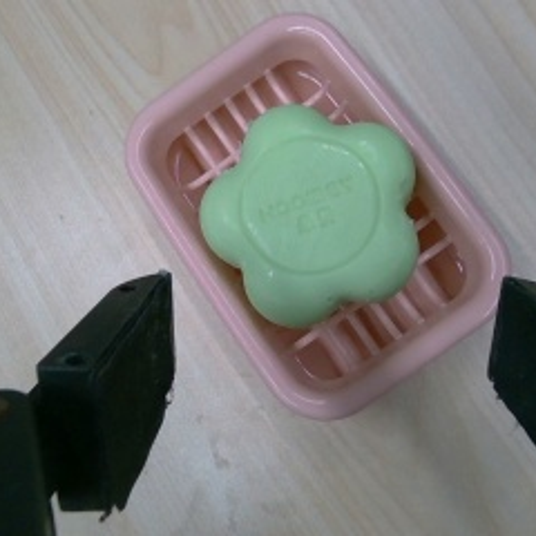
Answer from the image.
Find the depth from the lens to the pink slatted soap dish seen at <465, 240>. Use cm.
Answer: 15.4 centimeters
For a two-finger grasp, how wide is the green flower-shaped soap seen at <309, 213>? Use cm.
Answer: 5.9 centimeters
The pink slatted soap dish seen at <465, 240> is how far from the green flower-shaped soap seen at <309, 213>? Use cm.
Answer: 5.4 centimeters
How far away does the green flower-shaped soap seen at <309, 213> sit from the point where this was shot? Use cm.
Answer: 13.4 centimeters
